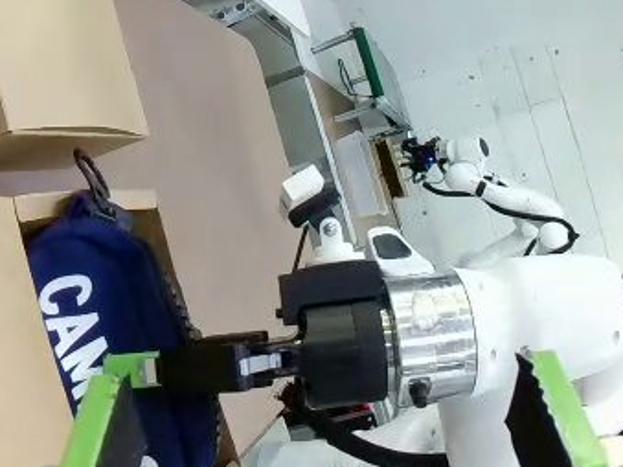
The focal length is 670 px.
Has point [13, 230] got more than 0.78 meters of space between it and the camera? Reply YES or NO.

NO.

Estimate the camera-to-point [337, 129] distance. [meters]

2.1 meters.

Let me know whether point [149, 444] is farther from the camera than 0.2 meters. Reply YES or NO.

YES.

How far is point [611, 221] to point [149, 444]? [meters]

3.5 meters.

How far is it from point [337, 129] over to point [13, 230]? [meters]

1.8 meters.

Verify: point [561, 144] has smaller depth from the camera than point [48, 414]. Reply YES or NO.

NO.

